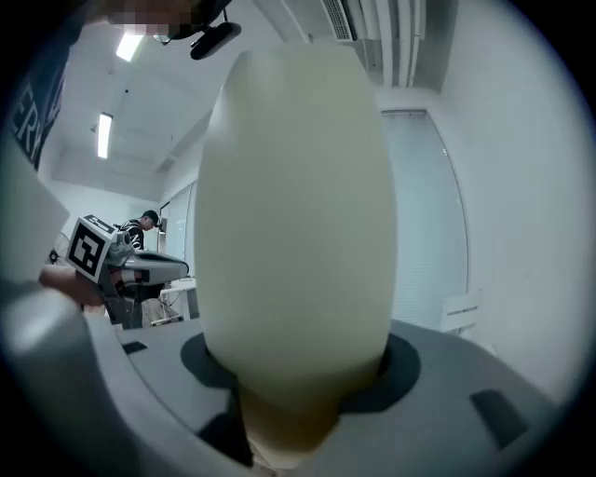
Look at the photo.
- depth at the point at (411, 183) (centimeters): 83.0
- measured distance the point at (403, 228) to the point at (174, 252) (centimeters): 325.0
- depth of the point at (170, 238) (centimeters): 220.8
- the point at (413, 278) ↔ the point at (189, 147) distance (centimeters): 425.5
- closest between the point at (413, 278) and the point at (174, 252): point at (413, 278)
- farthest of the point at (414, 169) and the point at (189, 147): point at (189, 147)
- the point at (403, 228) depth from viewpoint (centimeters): 83.3
